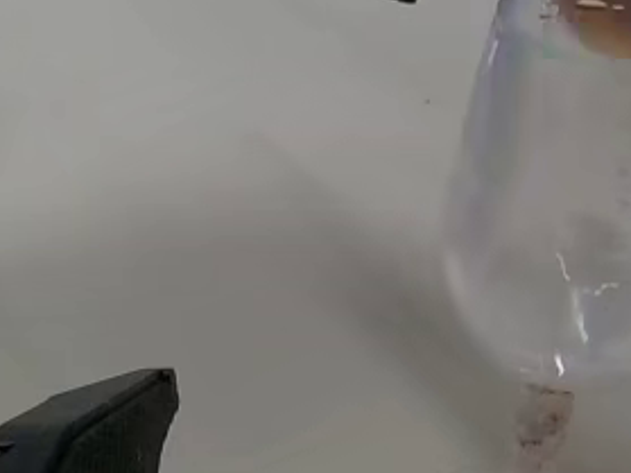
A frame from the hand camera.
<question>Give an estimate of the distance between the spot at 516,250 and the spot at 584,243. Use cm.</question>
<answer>My estimate is 1.5 centimeters.</answer>
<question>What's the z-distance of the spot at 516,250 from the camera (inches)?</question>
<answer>7.6 inches, roughly.</answer>
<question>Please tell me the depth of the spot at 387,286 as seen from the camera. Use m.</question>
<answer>Close to 0.389 meters.</answer>
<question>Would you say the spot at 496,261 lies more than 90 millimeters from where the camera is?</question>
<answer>Yes.</answer>
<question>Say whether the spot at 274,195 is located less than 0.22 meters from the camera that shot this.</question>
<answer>No.</answer>
